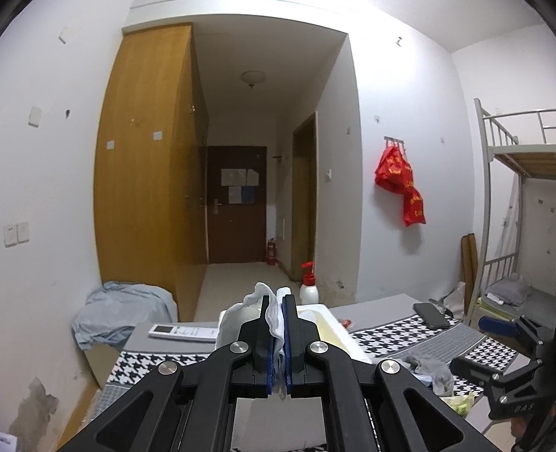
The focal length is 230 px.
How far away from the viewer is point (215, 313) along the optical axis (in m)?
2.12

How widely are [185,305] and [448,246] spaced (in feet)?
7.98

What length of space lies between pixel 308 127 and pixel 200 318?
2.32m

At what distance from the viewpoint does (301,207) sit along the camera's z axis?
9.841 feet

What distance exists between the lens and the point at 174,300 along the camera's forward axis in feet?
4.60

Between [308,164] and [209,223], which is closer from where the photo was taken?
[308,164]

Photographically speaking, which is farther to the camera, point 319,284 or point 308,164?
point 308,164

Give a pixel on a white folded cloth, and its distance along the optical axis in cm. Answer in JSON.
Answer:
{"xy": [272, 311], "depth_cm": 9.4}

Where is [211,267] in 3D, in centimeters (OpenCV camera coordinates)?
(-110.7, 68.3, 371.0)

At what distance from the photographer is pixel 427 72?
61.40 inches

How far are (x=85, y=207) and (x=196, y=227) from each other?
1597mm

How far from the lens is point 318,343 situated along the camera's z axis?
76 millimetres

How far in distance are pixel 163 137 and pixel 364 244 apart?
60.59 inches

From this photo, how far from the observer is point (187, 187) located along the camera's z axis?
2.01m

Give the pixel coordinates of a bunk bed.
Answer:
(519,205)

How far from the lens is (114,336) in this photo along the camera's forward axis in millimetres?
838

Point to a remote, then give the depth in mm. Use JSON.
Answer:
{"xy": [182, 331], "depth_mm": 509}

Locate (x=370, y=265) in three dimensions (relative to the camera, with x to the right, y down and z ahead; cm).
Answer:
(67.2, 27.8, 157.5)

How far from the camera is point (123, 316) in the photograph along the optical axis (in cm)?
95.9

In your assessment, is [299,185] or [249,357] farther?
[299,185]
